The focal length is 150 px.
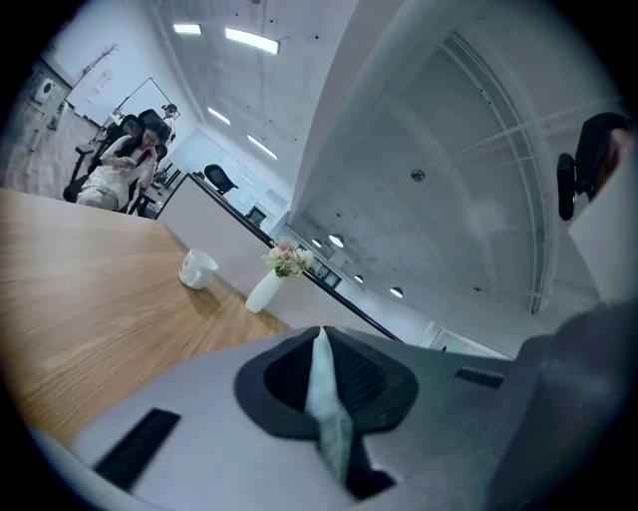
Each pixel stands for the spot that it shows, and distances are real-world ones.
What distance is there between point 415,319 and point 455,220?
13.670 ft

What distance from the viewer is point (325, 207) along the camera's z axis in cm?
504.0

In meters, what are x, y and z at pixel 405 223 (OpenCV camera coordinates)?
(2.141, -0.750, 3.442)

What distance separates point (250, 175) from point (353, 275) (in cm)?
603.1

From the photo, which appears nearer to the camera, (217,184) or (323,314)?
(323,314)

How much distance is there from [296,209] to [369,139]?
2.637 m

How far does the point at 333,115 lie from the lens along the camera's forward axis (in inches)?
41.77

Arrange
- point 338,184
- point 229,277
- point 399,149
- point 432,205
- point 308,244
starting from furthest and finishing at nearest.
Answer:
point 308,244, point 338,184, point 432,205, point 399,149, point 229,277

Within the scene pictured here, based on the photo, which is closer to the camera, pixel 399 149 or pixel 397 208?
pixel 399 149

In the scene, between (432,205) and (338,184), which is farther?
(338,184)

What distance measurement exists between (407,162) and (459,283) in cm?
382.0

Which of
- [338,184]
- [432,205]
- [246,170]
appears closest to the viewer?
[432,205]

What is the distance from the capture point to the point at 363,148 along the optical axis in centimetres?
254.0

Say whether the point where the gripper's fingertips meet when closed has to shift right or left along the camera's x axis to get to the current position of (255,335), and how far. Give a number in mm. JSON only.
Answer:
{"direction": "left", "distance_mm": 205}

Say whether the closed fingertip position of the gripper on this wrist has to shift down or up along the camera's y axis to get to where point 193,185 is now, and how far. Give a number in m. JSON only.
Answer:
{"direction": "up", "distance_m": 0.352}

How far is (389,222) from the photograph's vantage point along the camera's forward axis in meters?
3.824

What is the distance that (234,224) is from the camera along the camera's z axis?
1.885 ft

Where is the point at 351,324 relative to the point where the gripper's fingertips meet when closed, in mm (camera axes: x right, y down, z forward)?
(158, 326, 628)

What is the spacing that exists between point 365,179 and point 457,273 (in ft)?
11.666

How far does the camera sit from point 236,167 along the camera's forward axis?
4.174 meters

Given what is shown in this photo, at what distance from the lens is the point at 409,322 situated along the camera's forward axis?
4892 millimetres

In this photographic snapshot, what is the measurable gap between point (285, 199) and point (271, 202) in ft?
1.561

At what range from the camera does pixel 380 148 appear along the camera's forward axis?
2.339m

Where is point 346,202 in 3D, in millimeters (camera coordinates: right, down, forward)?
(788, -1510, 4295)

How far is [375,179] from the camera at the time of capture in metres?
3.022

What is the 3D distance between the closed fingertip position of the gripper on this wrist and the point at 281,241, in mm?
452

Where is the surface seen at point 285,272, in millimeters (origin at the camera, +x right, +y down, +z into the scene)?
(-124, 73, 534)
